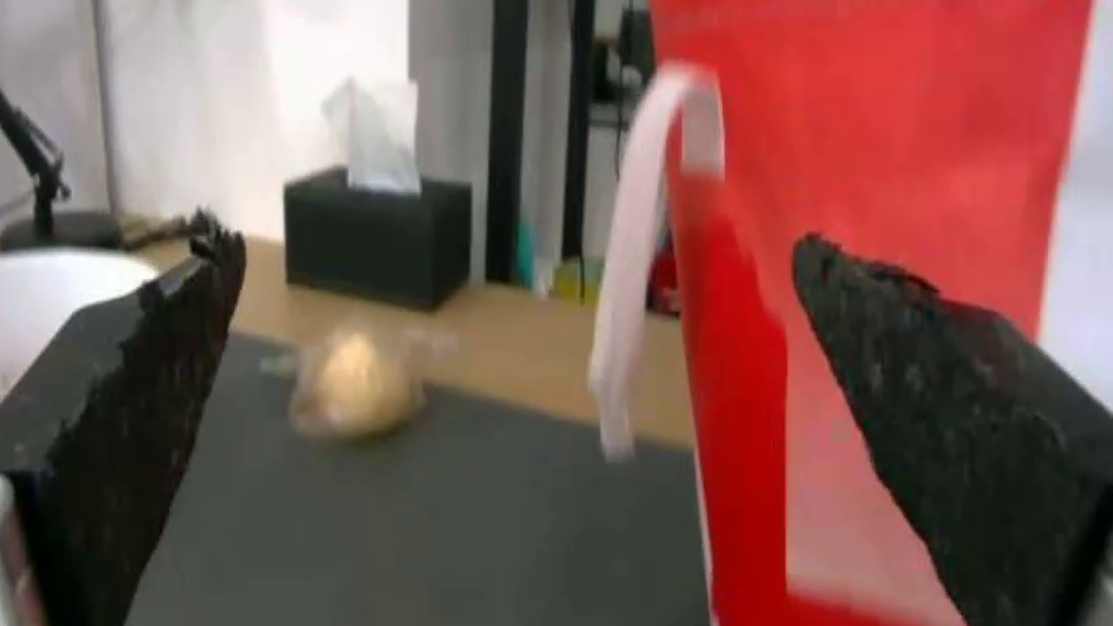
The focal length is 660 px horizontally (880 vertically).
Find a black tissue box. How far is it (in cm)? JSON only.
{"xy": [396, 248], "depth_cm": 76.4}
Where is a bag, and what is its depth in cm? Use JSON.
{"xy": [884, 22], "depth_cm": 16.4}
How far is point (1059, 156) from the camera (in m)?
0.14
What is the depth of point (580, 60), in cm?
142.6
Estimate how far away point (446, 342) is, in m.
0.70
